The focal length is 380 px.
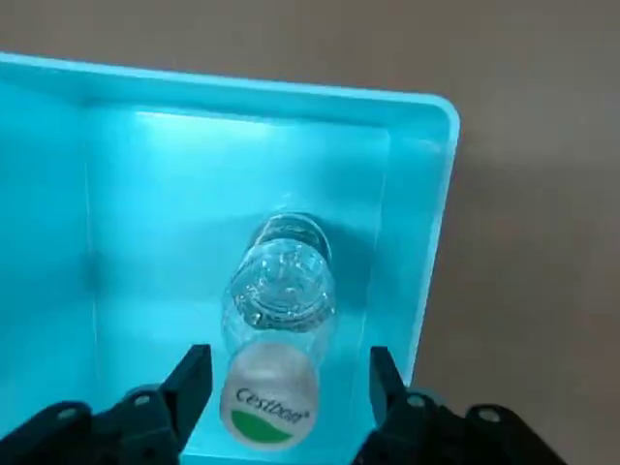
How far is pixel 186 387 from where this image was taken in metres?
0.116

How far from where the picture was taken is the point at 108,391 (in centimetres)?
31.7

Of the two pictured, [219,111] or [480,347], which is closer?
[219,111]

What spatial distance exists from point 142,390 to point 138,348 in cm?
22.7

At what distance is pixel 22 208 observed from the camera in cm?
21.7

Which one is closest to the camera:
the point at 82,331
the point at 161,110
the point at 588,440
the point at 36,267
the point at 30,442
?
the point at 30,442

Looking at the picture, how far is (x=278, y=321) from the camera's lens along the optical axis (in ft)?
0.493

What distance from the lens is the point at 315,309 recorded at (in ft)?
0.580

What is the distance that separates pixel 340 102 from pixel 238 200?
0.125 m

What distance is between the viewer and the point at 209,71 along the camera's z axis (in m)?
0.255

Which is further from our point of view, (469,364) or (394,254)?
(469,364)

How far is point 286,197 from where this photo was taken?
10.87 inches

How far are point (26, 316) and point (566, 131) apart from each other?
380mm

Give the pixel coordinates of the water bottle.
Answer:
(279, 325)

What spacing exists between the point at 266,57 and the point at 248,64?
0.013 metres

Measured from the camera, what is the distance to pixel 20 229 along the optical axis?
0.715 ft

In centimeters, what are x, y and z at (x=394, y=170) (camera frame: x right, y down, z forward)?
(5.5, -4.5, 25.1)

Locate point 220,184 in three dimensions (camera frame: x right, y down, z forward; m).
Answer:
(-0.066, -0.039, 0.274)
